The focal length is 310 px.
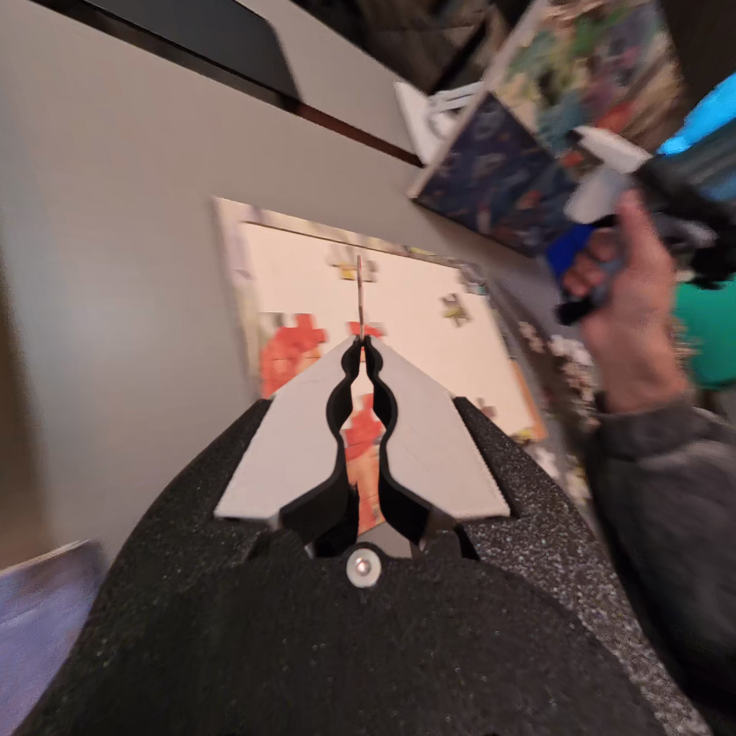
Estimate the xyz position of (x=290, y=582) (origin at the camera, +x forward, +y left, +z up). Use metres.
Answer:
(0.049, 0.012, -0.034)

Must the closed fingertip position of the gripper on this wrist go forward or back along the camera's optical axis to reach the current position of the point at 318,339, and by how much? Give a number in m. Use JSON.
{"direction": "forward", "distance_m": 0.051}

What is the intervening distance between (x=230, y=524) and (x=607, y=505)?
0.42m

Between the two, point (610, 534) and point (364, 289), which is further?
point (610, 534)

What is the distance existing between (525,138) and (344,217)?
0.731 feet

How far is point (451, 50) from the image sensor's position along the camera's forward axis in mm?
3019

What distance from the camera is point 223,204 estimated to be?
0.20 metres

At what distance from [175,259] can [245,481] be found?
148 millimetres

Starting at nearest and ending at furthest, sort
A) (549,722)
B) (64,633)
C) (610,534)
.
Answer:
(549,722) → (64,633) → (610,534)

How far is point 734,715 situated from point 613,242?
1.373 ft

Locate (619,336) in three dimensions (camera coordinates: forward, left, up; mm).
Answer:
(314, -255, 32)

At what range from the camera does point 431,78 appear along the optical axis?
243.3cm

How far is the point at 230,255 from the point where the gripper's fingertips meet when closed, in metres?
0.10

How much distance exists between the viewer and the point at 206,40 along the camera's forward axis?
0.24 m

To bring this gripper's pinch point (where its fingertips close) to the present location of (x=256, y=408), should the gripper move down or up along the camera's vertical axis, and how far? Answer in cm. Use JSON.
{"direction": "down", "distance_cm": 2.6}

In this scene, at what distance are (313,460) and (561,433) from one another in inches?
14.87

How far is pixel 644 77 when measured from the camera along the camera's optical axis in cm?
30.9

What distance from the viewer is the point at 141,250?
0.16m

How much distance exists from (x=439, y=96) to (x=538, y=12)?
0.20m

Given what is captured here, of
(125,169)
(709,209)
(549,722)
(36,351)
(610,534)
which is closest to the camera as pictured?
(549,722)

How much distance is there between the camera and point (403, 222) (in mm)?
316

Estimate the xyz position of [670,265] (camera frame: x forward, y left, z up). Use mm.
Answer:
(270, -264, 90)

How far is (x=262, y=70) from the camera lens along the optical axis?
0.867 feet

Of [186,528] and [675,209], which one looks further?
[675,209]

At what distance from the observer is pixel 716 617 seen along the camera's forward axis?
0.870ft

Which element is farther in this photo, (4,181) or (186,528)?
(4,181)

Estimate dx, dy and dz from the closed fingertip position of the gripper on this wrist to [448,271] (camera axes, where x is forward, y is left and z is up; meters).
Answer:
(0.185, -0.088, 0.091)
